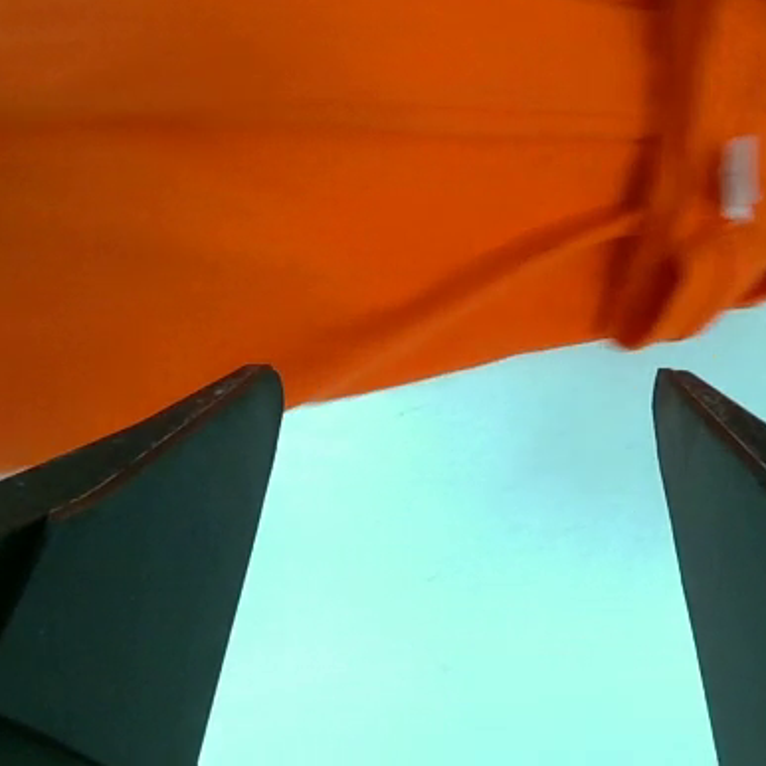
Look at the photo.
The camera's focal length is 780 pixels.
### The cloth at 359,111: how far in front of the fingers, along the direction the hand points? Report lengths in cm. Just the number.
11.1

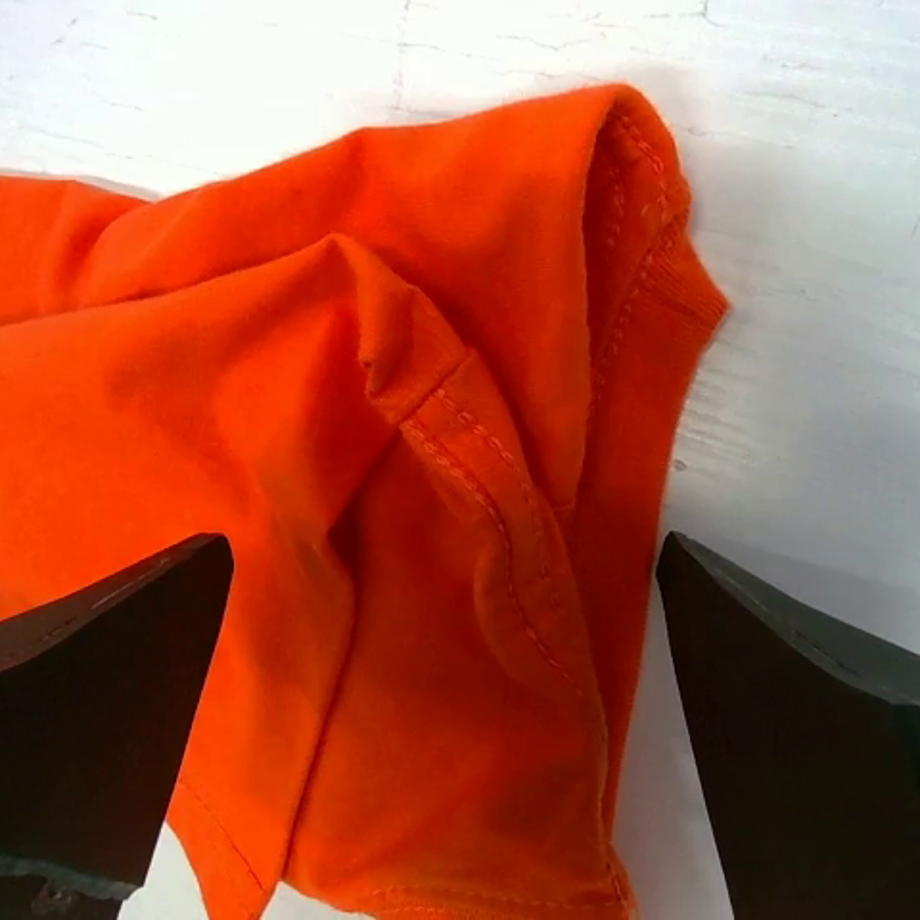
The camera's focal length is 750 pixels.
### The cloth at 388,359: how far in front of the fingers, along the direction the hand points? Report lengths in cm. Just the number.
1.4

